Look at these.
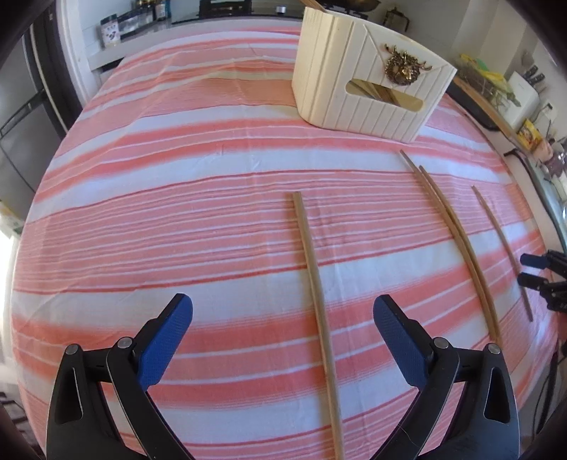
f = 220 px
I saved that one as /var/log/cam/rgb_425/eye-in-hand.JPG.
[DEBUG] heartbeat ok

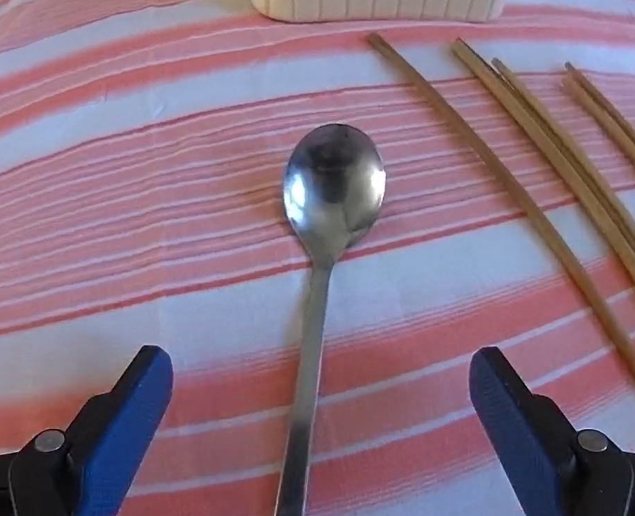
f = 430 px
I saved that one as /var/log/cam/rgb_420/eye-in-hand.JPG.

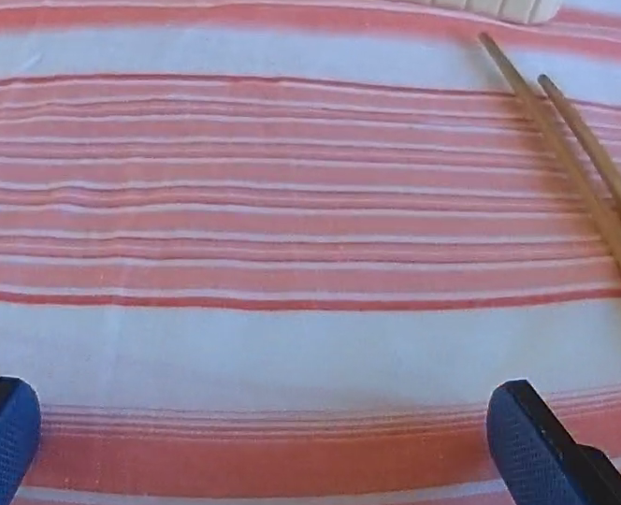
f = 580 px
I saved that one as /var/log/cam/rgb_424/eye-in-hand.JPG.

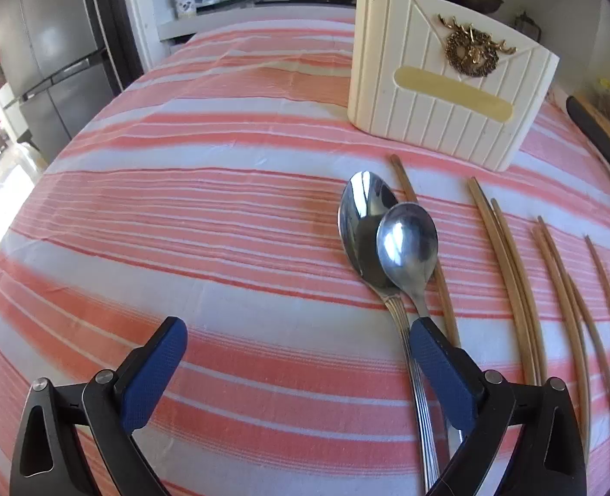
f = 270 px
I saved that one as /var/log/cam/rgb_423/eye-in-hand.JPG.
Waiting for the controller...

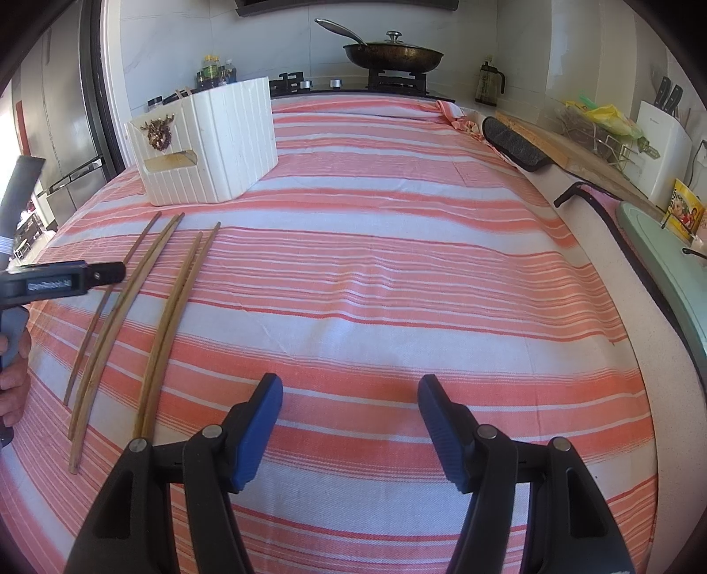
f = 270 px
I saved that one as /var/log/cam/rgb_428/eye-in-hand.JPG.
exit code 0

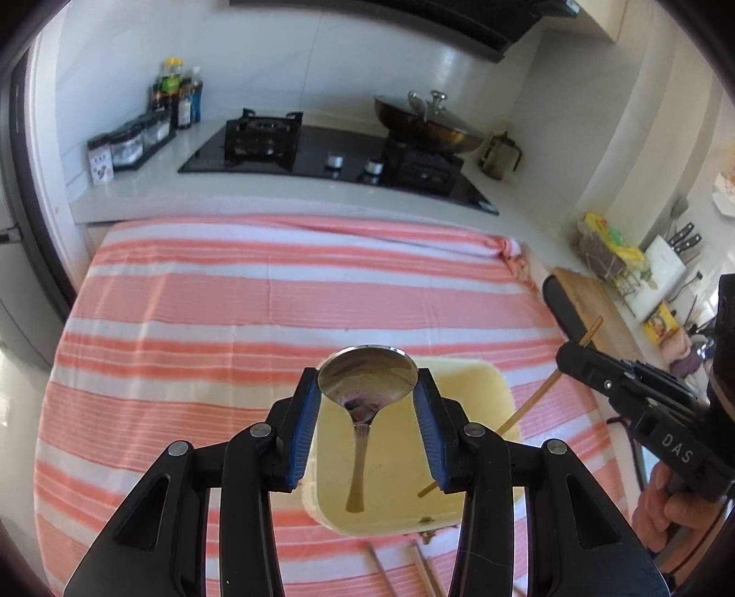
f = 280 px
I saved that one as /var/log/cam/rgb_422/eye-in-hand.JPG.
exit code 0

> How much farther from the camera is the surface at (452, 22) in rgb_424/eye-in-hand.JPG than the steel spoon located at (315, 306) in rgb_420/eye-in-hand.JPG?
71 millimetres
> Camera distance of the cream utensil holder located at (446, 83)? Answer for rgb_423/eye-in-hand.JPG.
approximately 142 millimetres
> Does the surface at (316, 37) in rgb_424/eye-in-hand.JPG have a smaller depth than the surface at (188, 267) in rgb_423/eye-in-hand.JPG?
no
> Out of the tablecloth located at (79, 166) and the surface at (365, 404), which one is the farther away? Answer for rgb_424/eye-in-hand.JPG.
the tablecloth located at (79, 166)
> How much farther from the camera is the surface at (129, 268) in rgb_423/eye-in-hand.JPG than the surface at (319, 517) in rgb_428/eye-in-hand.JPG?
48 millimetres
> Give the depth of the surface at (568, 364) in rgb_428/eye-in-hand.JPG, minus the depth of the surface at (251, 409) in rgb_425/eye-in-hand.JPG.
27 millimetres
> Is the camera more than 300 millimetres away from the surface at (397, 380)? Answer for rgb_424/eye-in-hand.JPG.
no
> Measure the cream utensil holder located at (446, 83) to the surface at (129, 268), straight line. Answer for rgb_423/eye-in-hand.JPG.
approximately 241 millimetres
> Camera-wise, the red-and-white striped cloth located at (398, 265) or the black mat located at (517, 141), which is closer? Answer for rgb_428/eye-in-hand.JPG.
the red-and-white striped cloth
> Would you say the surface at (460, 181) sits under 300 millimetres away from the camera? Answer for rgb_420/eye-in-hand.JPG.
yes
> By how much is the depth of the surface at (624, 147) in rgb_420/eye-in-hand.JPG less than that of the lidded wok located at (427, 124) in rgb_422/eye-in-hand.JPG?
354 millimetres
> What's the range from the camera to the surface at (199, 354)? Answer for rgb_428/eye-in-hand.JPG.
approximately 136 millimetres
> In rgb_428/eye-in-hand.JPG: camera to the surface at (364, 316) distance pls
approximately 154 millimetres
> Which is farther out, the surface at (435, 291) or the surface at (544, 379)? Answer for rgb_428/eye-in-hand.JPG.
the surface at (435, 291)
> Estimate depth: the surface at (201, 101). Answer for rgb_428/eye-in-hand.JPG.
approximately 164 millimetres
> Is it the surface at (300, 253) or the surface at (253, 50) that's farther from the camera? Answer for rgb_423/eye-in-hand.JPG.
the surface at (253, 50)
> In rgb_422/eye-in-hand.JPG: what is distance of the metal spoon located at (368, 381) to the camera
approximately 120 millimetres
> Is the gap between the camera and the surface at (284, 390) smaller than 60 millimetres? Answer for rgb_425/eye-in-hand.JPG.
no
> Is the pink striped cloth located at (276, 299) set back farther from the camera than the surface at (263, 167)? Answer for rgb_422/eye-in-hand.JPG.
no
